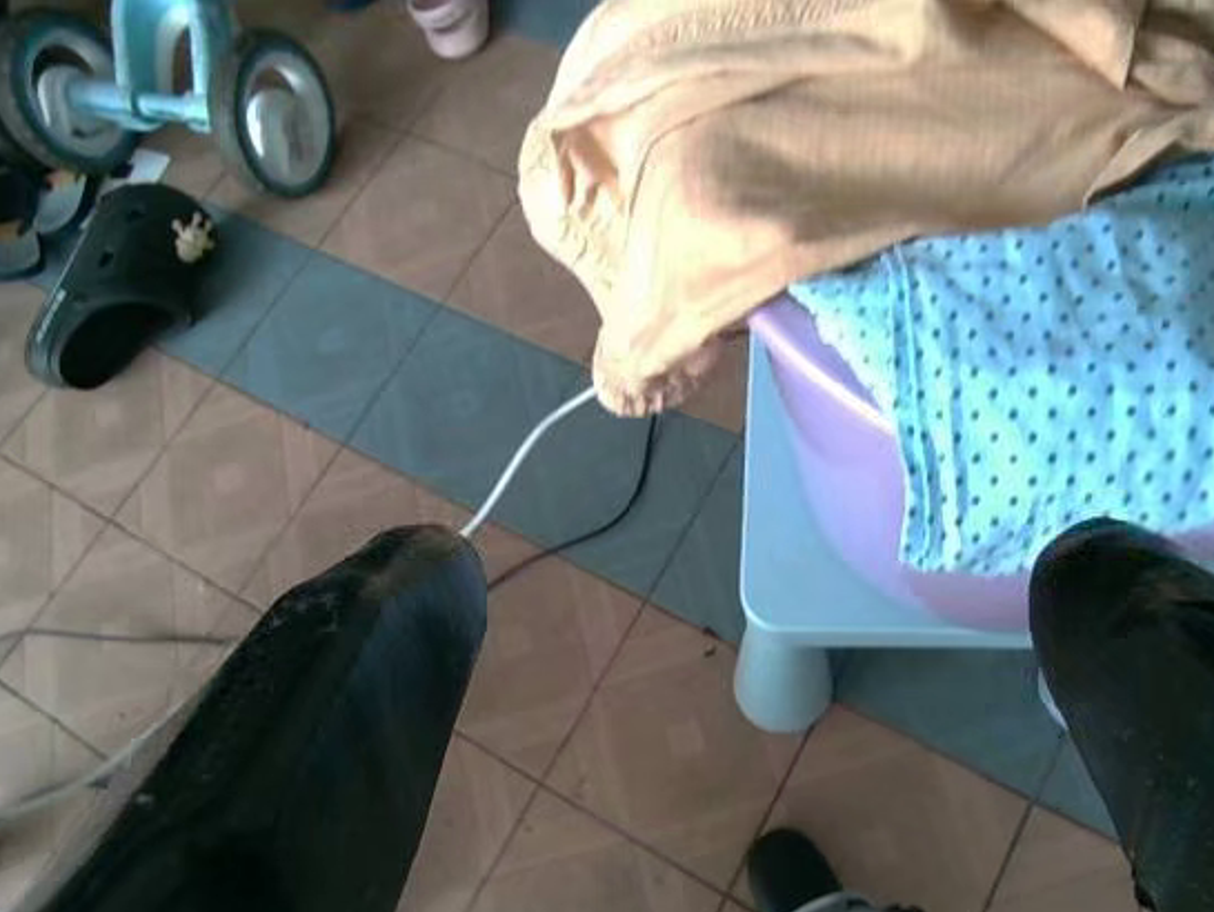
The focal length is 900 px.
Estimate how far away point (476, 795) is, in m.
0.800
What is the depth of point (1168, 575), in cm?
7.9
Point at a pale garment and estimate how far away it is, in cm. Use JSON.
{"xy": [732, 145], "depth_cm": 26.4}
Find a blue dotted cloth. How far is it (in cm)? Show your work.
Pixel: (1177, 357)
Endpoints: (1091, 207), (1185, 530)
Apparent size = sqrt((1185 - 1091)^2 + (530 - 207)^2) = 336 px
Actual size ≈ 8.4 cm
Distance from the camera = focal length * actual size / apparent size = 900 * 8.4 / 336 = 22.5 cm
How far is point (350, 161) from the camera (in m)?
1.000
